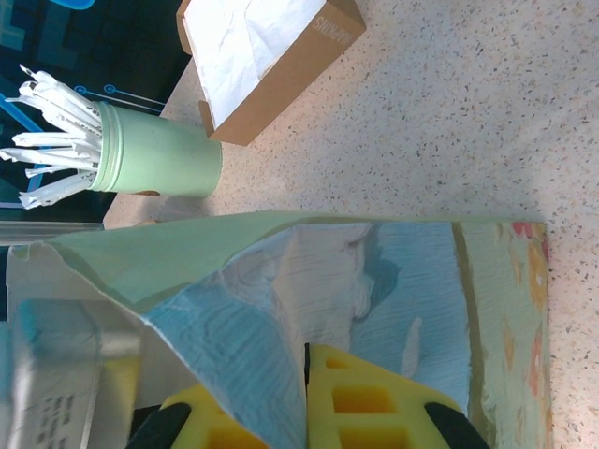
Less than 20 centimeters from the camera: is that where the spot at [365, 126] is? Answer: No.
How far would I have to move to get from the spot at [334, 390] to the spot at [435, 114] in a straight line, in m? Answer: 0.280 meters.
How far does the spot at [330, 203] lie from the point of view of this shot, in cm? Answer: 37.5 centimeters.
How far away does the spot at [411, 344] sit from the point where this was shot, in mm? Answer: 129 millimeters.
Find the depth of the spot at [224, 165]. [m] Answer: 0.511 meters.
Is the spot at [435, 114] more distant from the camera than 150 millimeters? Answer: Yes.
